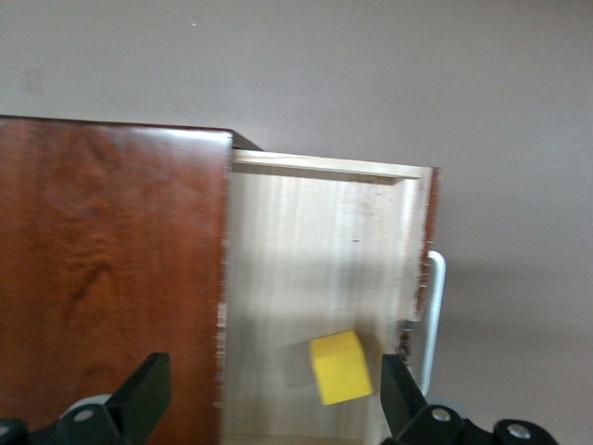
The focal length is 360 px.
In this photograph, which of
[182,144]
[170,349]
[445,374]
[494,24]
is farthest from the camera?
[445,374]

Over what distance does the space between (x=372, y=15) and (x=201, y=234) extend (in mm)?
373

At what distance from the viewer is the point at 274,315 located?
1.289 feet

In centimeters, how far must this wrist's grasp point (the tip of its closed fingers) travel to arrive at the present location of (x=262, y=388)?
27.1

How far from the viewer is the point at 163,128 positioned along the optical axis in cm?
28.1

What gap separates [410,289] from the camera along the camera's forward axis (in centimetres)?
33.3

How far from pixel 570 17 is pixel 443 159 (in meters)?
0.24

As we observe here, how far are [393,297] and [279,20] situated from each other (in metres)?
0.38

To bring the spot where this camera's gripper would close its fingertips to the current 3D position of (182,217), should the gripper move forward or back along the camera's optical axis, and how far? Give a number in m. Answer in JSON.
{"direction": "forward", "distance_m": 0.123}

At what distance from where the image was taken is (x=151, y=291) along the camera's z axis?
29.6 cm

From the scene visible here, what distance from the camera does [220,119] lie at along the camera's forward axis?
0.48 meters

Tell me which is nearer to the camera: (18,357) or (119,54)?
(18,357)

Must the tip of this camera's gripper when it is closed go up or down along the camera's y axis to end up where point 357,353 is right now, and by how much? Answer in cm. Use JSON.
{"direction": "down", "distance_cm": 6.1}

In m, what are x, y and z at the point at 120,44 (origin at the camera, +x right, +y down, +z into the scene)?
(-0.238, -0.242, 0.474)

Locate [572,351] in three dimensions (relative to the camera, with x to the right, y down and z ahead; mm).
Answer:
(389, 179, 508)

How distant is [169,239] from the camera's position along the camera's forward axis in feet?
0.95

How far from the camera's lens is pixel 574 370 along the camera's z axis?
51.1 centimetres

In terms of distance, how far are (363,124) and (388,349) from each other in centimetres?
28.4

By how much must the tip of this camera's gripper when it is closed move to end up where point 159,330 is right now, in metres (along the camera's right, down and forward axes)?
(-0.107, 0.025, 0.135)

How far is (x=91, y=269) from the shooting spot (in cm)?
29.5

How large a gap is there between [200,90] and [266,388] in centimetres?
38.5

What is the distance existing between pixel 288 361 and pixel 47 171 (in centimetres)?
29.5

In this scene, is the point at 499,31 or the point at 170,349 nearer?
the point at 170,349

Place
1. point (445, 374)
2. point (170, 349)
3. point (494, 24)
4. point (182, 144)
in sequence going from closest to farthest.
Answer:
point (182, 144) → point (170, 349) → point (494, 24) → point (445, 374)

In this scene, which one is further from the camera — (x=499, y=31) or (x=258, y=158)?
(x=499, y=31)

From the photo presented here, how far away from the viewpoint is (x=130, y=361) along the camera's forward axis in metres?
0.30

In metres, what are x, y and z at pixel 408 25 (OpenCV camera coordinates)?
(0.141, -0.261, 0.463)
